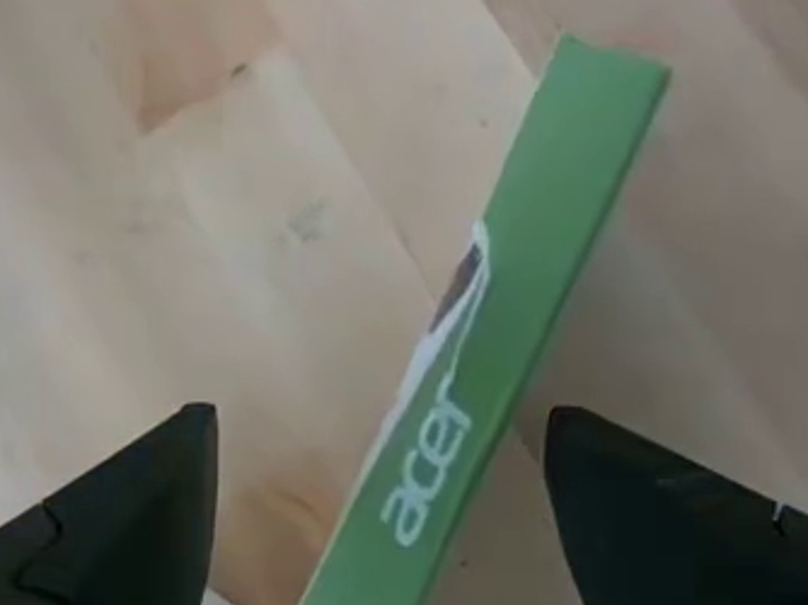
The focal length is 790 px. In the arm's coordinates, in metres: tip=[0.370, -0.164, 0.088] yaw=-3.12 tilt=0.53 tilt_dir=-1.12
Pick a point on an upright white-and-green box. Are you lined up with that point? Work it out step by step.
Upright white-and-green box: at (489, 378)
Spot straight below the gripper: (386, 439)
Error right in the picture ≈ 0.014 m
Error up in the picture ≈ 0.008 m
Picture right, in the arm's axes = (cos(yaw), sin(yaw)) = (cos(-3.12), sin(-3.12)) = (-1.000, -0.022)
Picture up, in the arm's axes = (-sin(yaw), cos(yaw)) = (0.022, -1.000)
Move = error right × picture right + error up × picture up = 0.014 × (-1.000, -0.022) + 0.008 × (0.022, -1.000) = (-0.014, -0.008) m
Goal = tip + move = (0.370, -0.164) + (-0.014, -0.008) = (0.356, -0.172) m
Length of the move = √((-0.014)² + (-0.008)²) = 0.016 m
Lined up (within 0.02 m)? 0.016 < 0.02, so yes
